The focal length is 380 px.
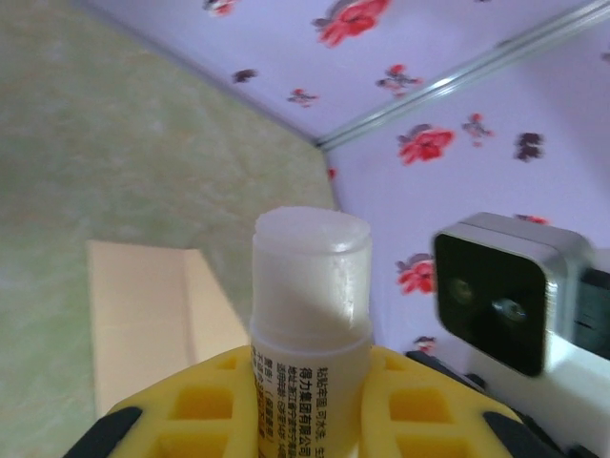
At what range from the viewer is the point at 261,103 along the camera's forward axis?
70.2 cm

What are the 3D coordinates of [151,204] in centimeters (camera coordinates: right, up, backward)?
(-17.0, 2.6, -41.1)

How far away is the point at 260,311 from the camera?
0.074 meters

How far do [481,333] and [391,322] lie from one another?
2.287 feet

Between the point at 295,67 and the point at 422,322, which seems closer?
the point at 295,67

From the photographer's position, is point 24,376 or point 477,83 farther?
point 477,83

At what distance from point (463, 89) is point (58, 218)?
753 millimetres

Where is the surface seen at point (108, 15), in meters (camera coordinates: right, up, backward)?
(-0.242, 0.262, -0.456)

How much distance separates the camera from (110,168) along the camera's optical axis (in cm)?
38.2

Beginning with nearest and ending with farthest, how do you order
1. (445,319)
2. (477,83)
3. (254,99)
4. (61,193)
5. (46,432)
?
(445,319) → (46,432) → (61,193) → (254,99) → (477,83)

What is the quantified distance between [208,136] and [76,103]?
0.608 feet

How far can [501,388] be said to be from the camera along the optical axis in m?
0.151

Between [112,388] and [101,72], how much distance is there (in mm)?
331

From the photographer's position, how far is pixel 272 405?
2.95 inches

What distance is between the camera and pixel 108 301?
13.19 inches

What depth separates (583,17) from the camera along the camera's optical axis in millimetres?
652

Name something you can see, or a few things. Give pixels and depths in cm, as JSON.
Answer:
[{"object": "pale tan sheet", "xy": [144, 316], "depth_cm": 36.1}]

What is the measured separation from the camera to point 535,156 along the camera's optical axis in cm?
69.0
